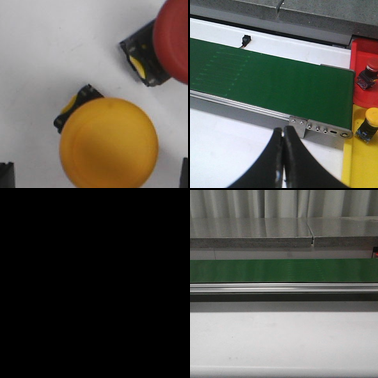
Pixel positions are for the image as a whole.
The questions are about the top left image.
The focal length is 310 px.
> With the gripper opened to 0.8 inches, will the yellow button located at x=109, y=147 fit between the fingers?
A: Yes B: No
B
